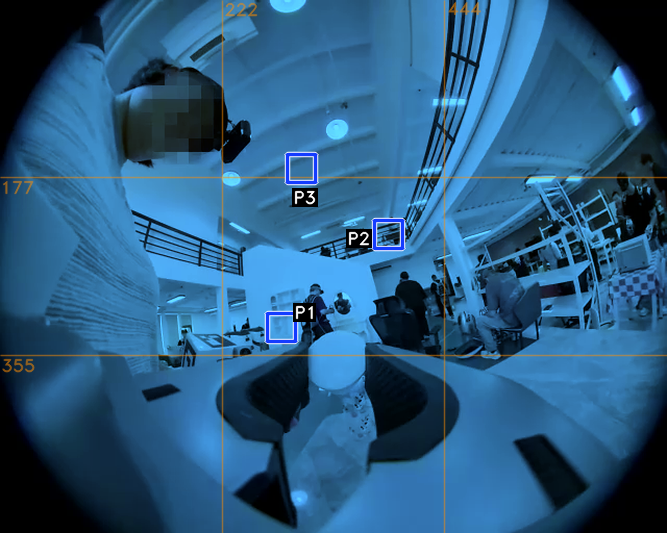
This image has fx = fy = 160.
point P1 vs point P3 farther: Point P3
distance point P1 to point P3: 17.5 feet
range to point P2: 18.1 feet
